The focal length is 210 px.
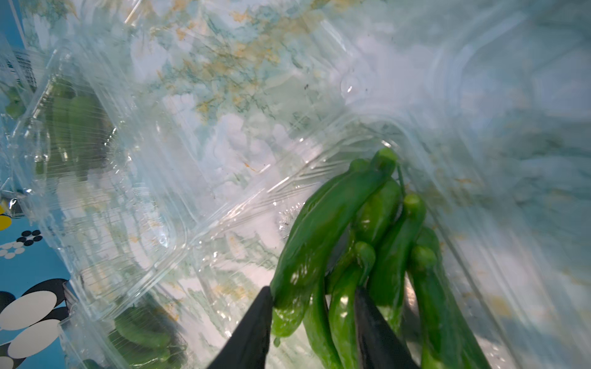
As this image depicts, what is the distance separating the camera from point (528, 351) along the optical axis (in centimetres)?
10.2

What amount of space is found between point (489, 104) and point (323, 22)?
0.09m

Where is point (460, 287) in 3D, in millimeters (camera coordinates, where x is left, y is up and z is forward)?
(-82, -53, 110)

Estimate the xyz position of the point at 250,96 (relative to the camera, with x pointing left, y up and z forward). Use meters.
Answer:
(0.039, 0.056, 0.147)

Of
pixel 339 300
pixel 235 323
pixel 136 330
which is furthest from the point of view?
pixel 136 330

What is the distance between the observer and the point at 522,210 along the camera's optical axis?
0.308ft

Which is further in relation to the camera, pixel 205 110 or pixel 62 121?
pixel 62 121

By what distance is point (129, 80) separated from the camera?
0.680ft

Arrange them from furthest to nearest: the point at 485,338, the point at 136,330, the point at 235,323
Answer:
the point at 136,330
the point at 235,323
the point at 485,338

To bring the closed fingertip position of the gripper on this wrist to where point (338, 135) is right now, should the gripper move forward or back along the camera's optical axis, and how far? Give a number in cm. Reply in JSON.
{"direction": "forward", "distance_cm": 2.9}

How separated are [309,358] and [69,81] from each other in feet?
1.32

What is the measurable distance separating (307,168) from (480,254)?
10.2 centimetres

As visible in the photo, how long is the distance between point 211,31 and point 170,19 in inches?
1.86

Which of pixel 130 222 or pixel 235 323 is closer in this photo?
pixel 235 323

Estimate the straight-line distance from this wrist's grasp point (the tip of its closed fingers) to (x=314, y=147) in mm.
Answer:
80

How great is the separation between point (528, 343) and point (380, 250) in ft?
0.28

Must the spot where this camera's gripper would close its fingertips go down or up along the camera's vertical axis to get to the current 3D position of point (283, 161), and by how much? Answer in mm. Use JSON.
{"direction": "up", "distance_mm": 63}

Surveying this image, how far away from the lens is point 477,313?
109 mm

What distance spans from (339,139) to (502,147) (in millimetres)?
75

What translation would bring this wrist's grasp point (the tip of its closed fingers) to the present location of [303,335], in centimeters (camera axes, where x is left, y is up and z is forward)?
(0.3, -6.4, 6.8)

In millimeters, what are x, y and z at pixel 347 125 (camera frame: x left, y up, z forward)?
(-25, 30, 121)

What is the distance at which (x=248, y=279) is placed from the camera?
18.1cm

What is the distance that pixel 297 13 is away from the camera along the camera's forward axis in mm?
122

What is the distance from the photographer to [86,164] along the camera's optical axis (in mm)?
266

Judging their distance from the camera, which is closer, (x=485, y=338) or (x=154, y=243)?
(x=485, y=338)

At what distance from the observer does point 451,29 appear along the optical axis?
0.09 m

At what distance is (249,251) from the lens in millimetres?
174
